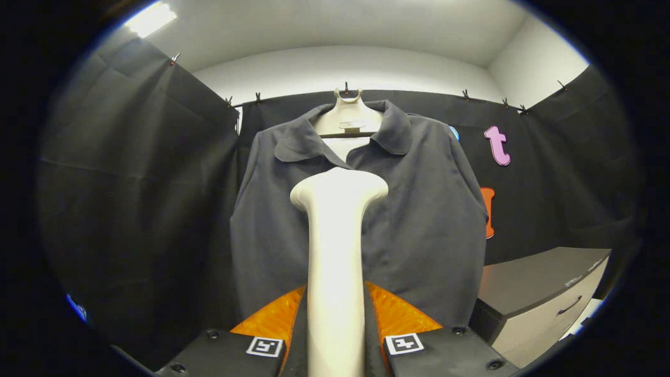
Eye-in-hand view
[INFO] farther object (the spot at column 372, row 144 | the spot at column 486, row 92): the spot at column 486, row 92
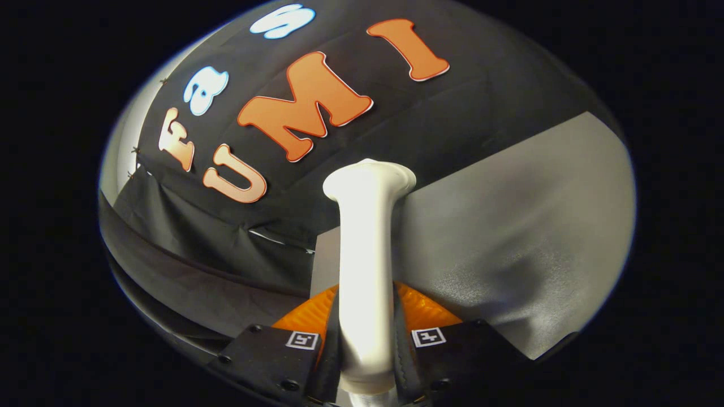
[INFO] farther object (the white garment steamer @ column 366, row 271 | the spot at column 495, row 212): the spot at column 495, row 212
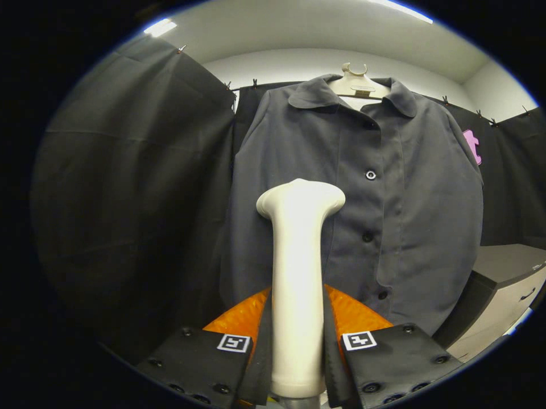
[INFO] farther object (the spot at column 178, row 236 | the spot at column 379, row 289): the spot at column 178, row 236
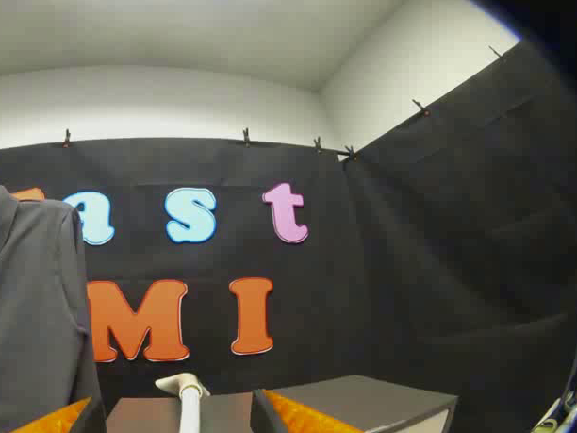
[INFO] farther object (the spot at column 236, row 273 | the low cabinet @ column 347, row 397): the spot at column 236, row 273
